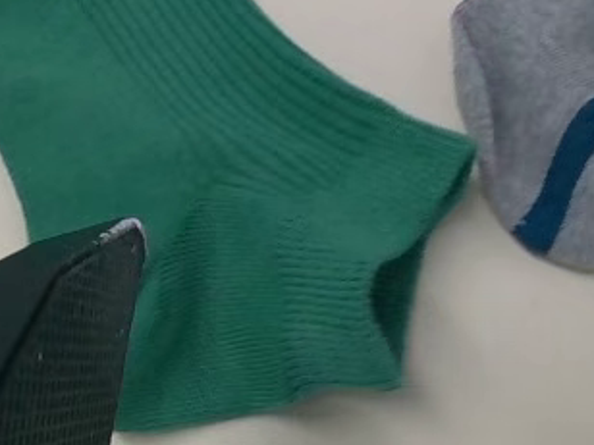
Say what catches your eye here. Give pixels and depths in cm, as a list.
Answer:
- grey sock [571,122]: 16.1 cm

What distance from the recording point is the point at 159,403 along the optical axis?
0.522ft

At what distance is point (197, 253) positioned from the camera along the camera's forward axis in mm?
168

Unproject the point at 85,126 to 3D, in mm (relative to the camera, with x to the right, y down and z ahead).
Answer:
(-51, -24, 185)

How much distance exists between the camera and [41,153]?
18.5cm

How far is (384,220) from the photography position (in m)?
0.17

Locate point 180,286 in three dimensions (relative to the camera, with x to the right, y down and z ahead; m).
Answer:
(-0.025, 0.014, 0.167)

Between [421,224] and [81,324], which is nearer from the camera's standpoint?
[81,324]

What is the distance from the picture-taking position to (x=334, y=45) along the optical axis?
19.5 cm

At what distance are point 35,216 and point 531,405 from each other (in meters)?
0.12

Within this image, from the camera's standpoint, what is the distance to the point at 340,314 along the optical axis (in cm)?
15.7

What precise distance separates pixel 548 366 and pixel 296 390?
0.170 feet

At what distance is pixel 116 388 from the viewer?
0.09 m

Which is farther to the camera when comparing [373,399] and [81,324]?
[373,399]

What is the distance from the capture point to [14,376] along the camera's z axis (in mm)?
65

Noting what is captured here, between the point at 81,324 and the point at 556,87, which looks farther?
the point at 556,87

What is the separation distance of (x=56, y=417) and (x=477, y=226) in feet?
0.38

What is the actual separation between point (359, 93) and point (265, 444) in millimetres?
82
